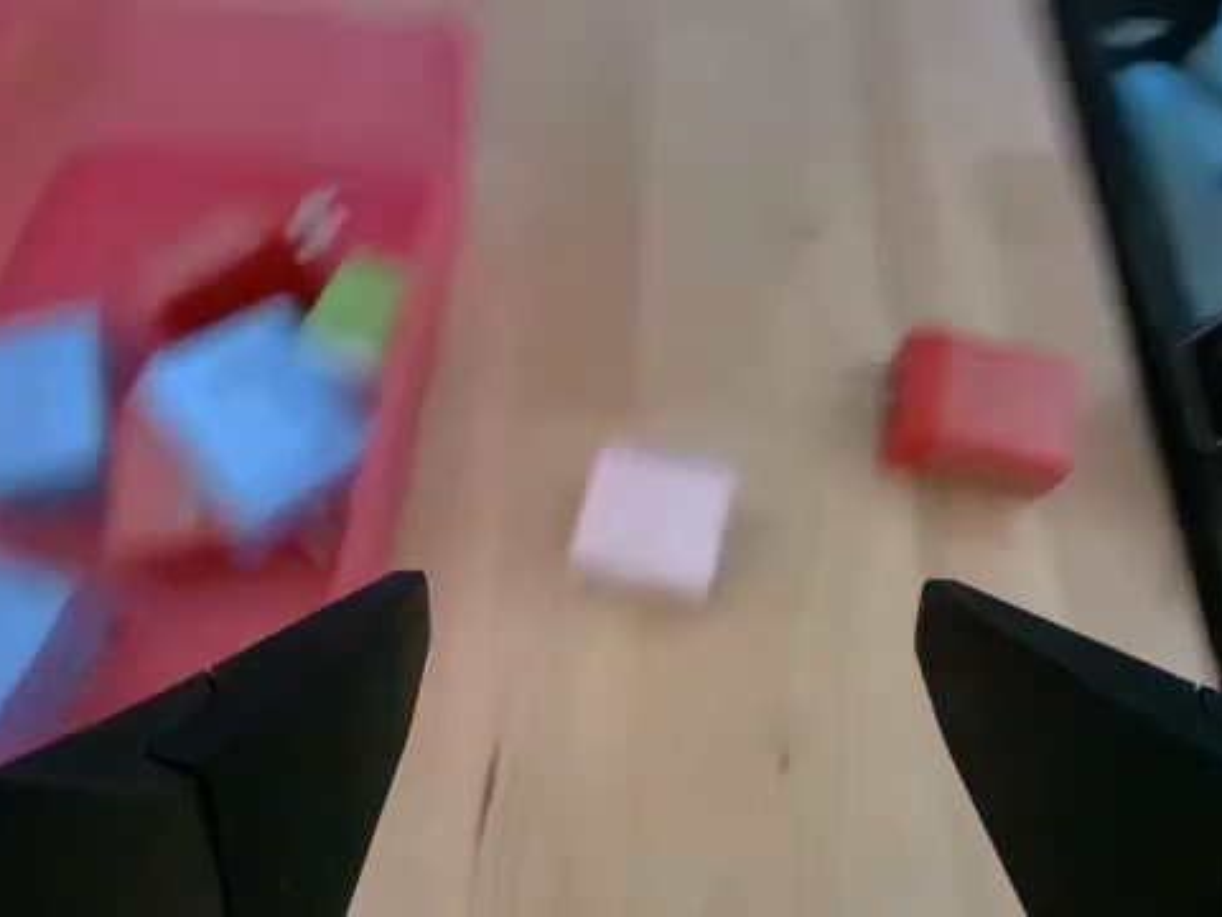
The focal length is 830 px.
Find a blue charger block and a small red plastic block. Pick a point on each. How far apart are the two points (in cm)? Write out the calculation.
Blue charger block: pixel (34, 365), depth ≈ 26.4 cm
Small red plastic block: pixel (983, 396), depth ≈ 27.3 cm
Difference in the image plane ≈ 31.1 cm
Depth difference = 27.3 − 26.4 = 0.9 cm
Total distance = √(difference in the image plane² + depth difference²) = √(31.1² + 0.9²) = 31.1 cm
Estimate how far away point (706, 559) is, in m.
0.25
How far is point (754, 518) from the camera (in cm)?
28.0
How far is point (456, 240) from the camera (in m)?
0.32
